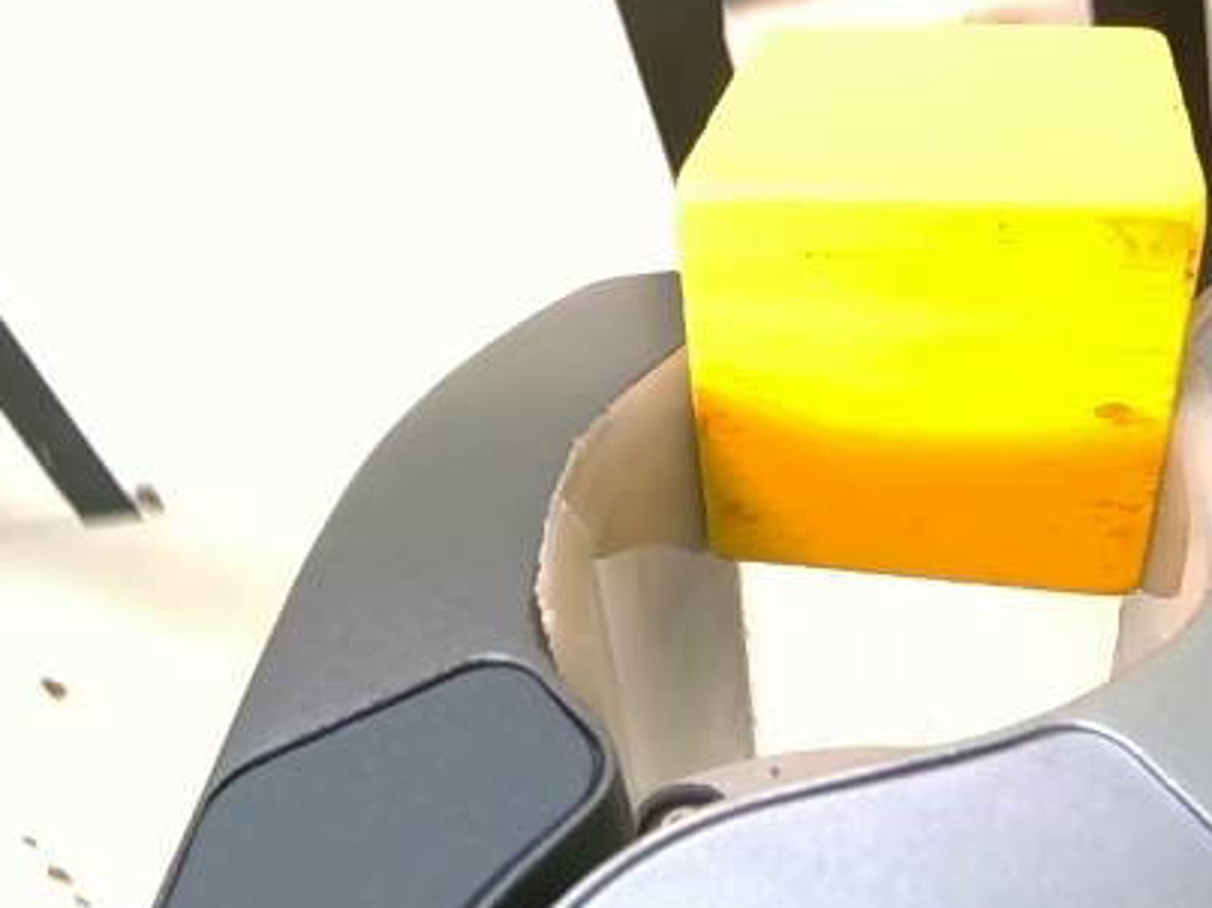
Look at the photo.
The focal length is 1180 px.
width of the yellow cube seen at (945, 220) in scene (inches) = 1.5
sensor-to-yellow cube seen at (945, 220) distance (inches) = 3.4
